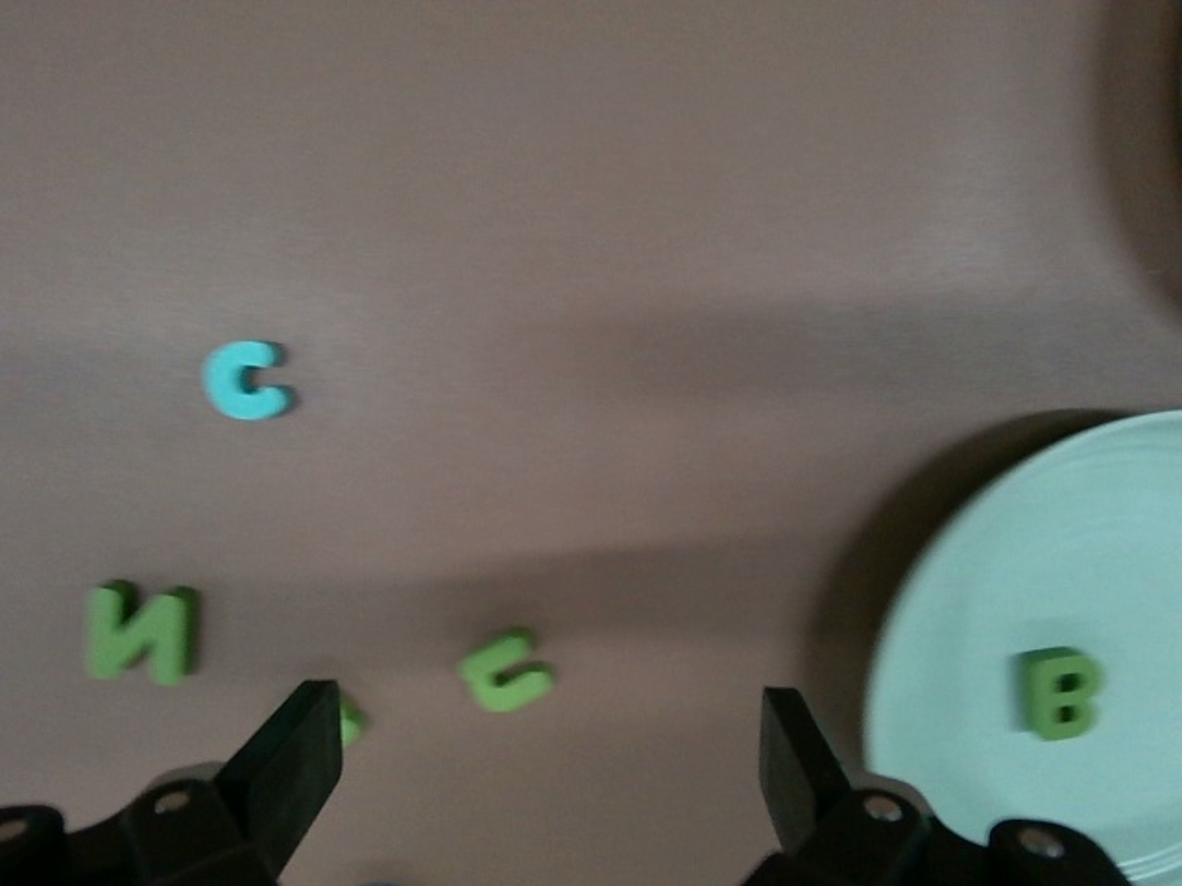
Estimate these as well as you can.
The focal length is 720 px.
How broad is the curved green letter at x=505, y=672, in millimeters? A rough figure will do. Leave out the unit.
23
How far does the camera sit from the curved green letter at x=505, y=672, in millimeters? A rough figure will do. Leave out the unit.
248
